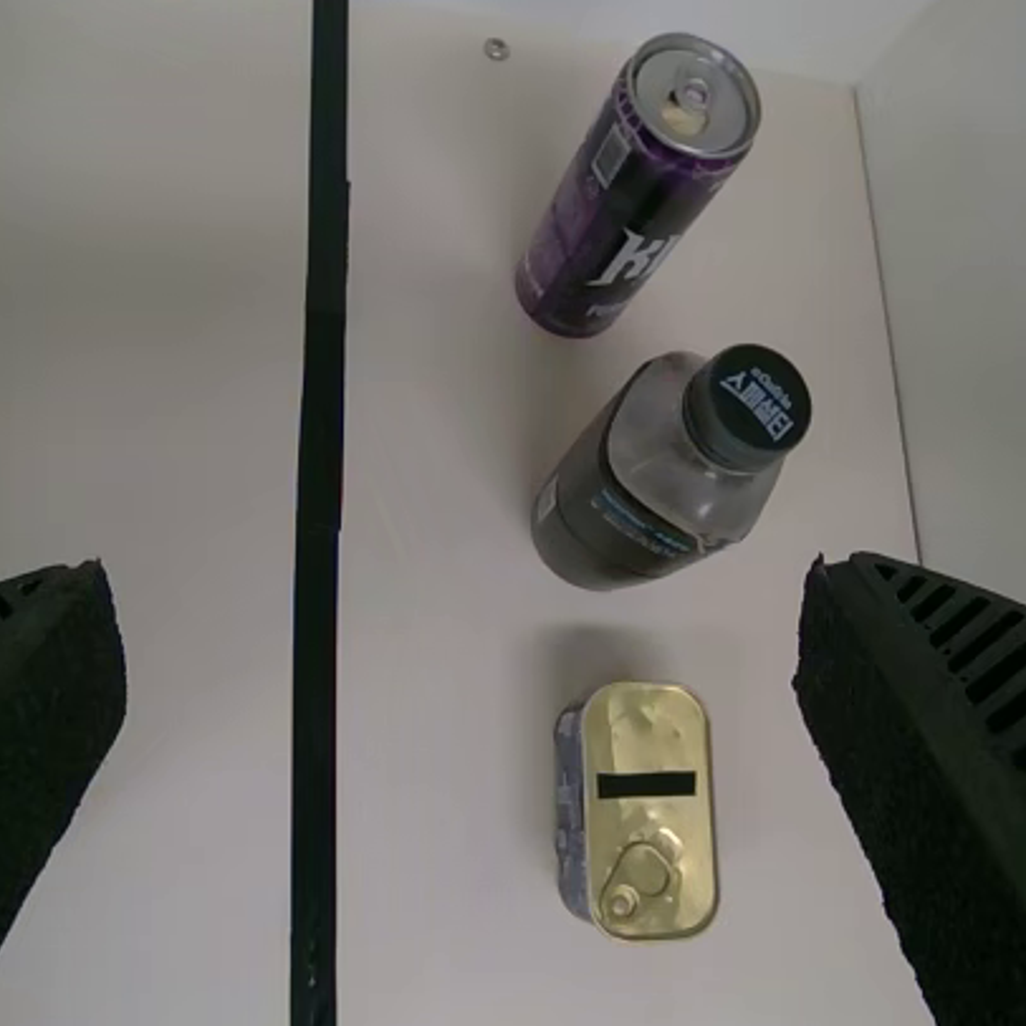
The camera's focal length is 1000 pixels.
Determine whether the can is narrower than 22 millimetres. No.
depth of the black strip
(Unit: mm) 452 millimetres.
